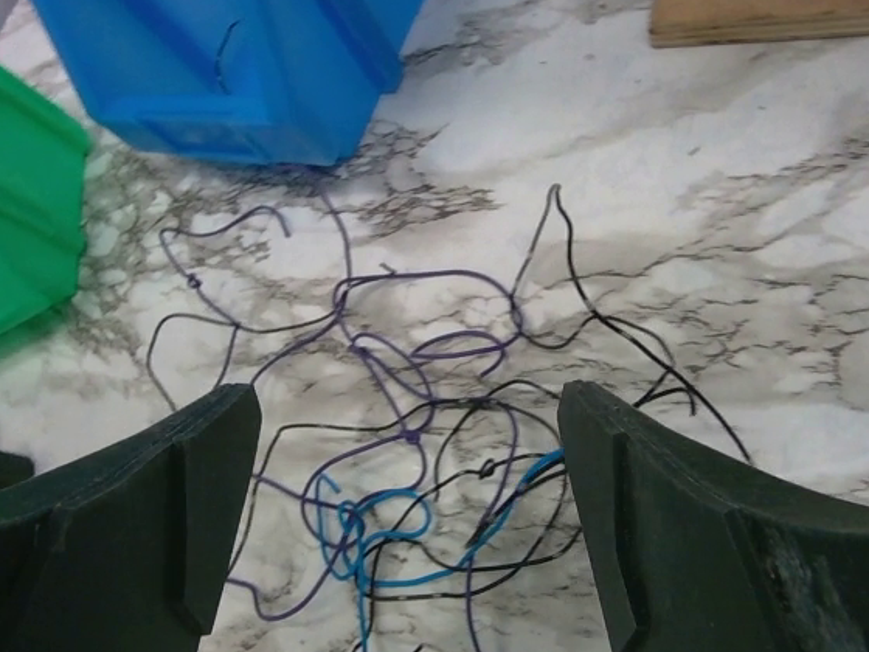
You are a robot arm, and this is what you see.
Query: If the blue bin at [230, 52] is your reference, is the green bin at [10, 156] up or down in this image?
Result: down
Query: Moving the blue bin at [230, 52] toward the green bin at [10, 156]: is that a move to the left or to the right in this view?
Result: left
